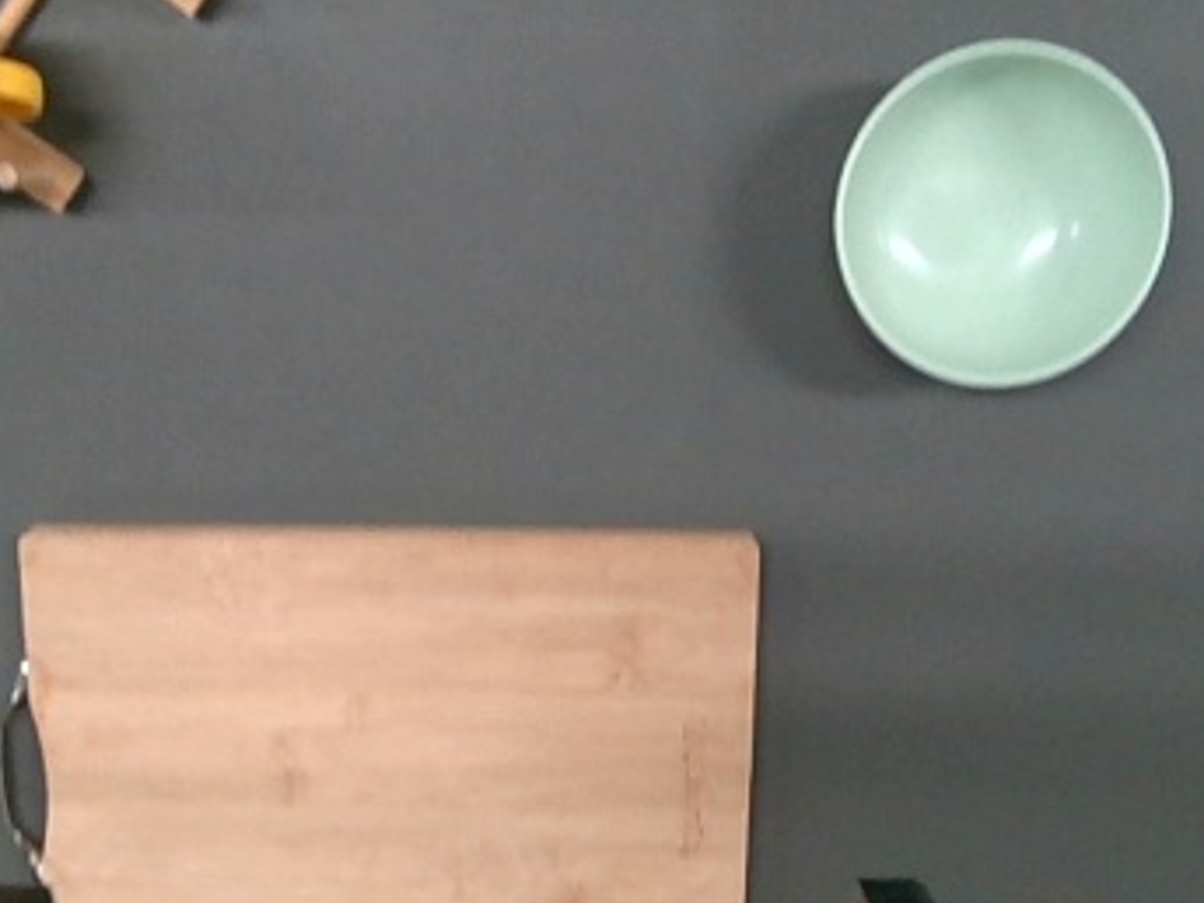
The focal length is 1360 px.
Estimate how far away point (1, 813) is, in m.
0.635
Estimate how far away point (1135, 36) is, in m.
0.574
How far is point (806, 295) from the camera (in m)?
0.594
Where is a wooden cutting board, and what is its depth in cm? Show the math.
Position in the image: (376, 771)
Edges: (48, 770), (748, 777)
Size in pixels = sqrt((748 - 48)^2 + (777 - 770)^2) = 700 px
Real size ≈ 32.1 cm
Depth = focal length * real size / size in pixels = 1360 * 32.1 / 700 = 62.4 cm
